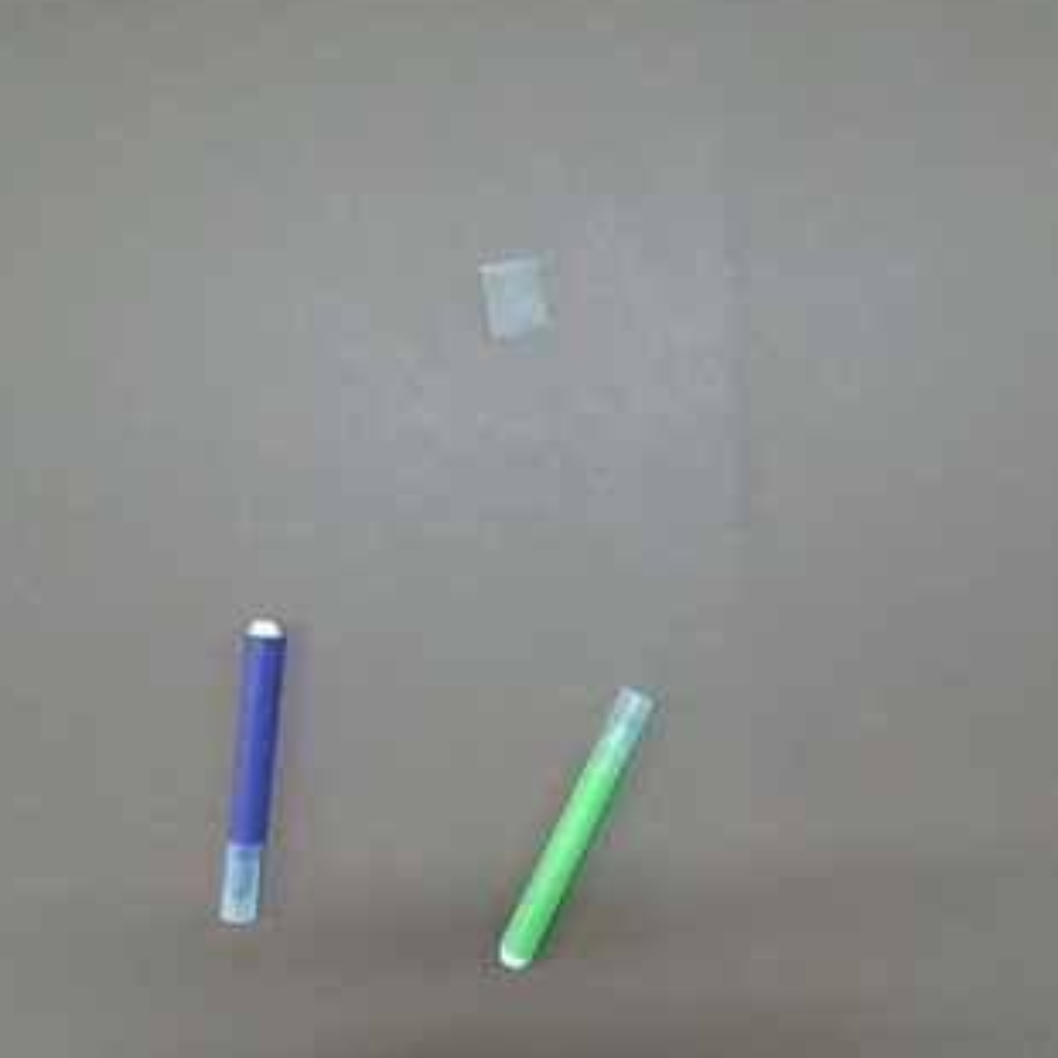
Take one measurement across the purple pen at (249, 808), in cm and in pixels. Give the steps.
Real size ≈ 13.4 cm
Edge pixels: (238, 923), (267, 621)
Apparent size = √((267 - 238)² + (923 - 621)²) = 303 px
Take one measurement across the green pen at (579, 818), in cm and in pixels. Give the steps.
Real size ≈ 13.2 cm
Edge pixels: (509, 966), (640, 693)
Apparent size = √((640 - 509)² + (966 - 693)²) = 303 px
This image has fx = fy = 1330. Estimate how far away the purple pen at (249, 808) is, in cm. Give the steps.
Depth = focal length × real size / apparent size = 1330 × 13.4 / 303 = 58.8 cm
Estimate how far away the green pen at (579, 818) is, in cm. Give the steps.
Depth = focal length × real size / apparent size = 1330 × 13.2 / 303 = 57.9 cm
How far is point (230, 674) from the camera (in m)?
0.578
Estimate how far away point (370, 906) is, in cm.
58.6
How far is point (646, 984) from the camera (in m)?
0.586
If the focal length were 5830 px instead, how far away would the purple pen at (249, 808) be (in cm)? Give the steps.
Depth = focal length × real size / apparent size = 5830 × 13.4 / 303 = 257.8 cm
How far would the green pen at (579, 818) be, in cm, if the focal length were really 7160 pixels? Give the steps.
Depth = focal length × real size / apparent size = 7160 × 13.2 / 303 = 311.9 cm
